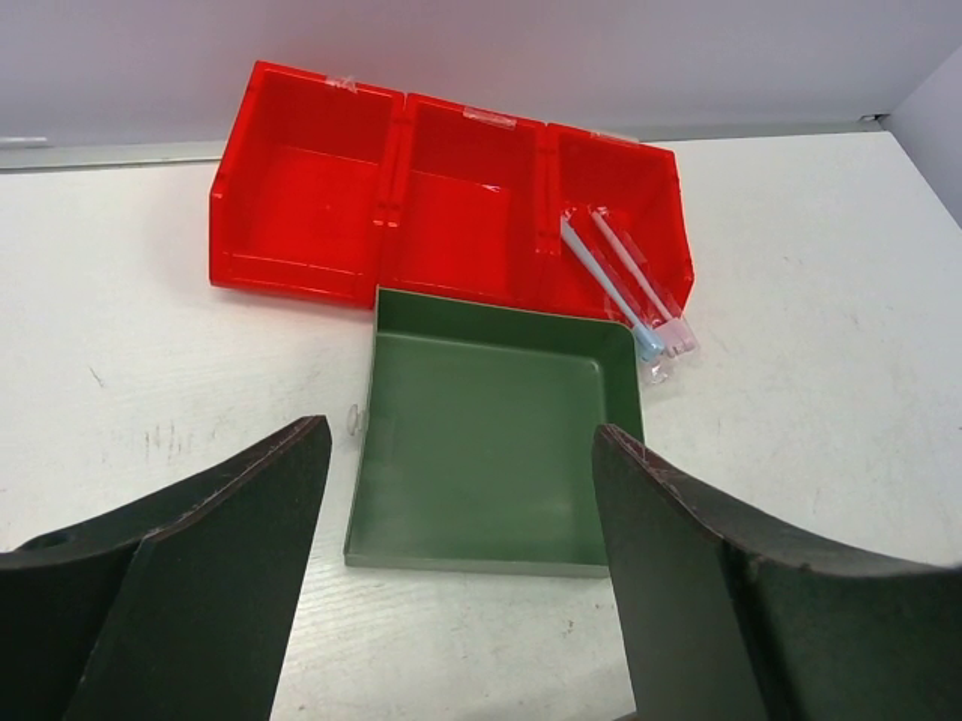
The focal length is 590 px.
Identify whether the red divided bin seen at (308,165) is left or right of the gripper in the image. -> Left.
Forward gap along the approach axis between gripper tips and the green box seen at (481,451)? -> ~15.2 centimetres.
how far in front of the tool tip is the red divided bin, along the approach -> ~37.9 centimetres.
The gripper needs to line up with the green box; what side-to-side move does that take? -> 0.5 centimetres to the right.
